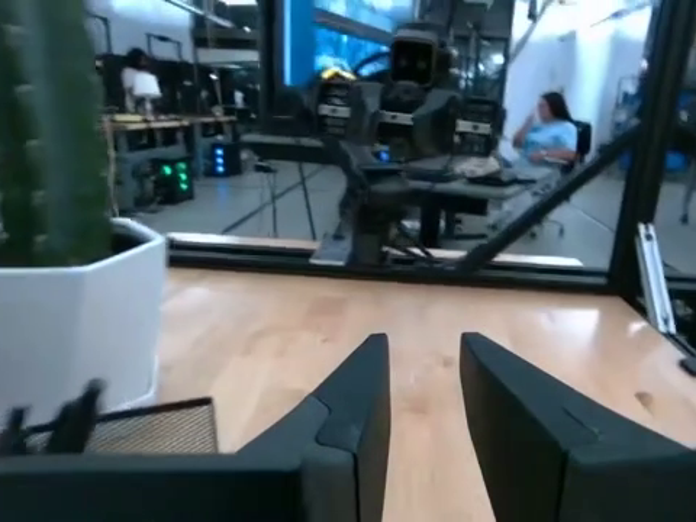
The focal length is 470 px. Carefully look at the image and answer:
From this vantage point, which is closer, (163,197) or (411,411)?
(411,411)

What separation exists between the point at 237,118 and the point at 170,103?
2.616 feet

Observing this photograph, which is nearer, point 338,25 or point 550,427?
point 550,427

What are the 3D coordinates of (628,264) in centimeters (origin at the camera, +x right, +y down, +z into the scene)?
(38.3, 0.5, 61.4)

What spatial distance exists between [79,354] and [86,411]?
0.054 metres

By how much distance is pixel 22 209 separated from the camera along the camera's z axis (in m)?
0.307

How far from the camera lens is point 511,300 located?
0.612 m

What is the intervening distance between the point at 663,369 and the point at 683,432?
111 millimetres

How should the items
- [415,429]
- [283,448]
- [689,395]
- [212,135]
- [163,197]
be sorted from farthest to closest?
[212,135], [163,197], [689,395], [415,429], [283,448]

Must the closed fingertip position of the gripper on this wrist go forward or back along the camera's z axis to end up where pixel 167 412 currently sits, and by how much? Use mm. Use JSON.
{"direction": "forward", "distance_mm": 189}

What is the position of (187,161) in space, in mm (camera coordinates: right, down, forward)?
(-1652, -1029, 4986)

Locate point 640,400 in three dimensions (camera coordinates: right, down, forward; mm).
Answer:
(259, 124, 395)

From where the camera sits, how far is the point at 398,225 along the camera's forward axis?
69.1 centimetres

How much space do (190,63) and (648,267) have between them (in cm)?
517.9

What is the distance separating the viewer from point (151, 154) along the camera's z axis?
4.616m

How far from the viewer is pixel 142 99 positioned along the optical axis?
15.002ft

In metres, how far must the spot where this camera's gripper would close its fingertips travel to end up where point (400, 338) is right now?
0.400

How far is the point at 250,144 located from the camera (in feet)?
4.552

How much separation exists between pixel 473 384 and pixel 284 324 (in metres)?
0.453

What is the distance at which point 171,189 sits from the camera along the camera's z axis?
15.930 feet

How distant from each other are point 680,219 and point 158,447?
553.4 centimetres

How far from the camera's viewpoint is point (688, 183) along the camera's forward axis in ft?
16.814

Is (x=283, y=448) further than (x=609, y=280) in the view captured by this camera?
No

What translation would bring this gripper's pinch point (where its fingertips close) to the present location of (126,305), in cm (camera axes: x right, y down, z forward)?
(-16.4, 0.9, 21.2)

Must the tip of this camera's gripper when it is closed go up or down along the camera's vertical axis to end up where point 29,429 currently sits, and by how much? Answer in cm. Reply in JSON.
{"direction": "down", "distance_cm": 7.6}

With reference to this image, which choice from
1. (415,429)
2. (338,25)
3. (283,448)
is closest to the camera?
(283,448)

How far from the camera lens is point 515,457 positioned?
7.2cm
